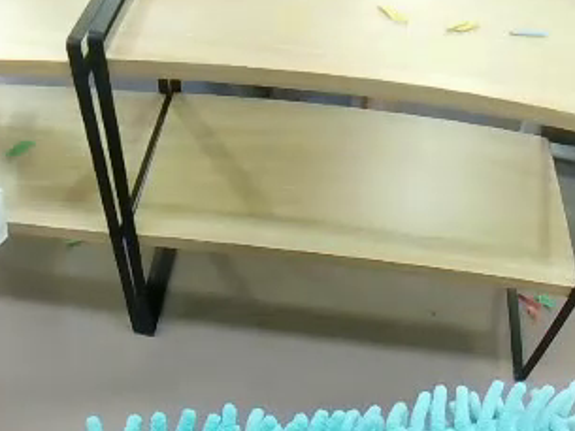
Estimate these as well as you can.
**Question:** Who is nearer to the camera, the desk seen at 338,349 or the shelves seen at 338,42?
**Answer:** The shelves.

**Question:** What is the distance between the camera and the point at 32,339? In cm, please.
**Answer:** About 67.5 cm.

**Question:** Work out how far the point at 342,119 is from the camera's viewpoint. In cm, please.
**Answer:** About 68.4 cm.

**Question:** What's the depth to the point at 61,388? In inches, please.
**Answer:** About 25.2 in.

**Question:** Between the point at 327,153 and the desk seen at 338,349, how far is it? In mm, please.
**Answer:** About 202 mm.

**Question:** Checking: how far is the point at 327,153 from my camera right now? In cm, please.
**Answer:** About 64.7 cm.

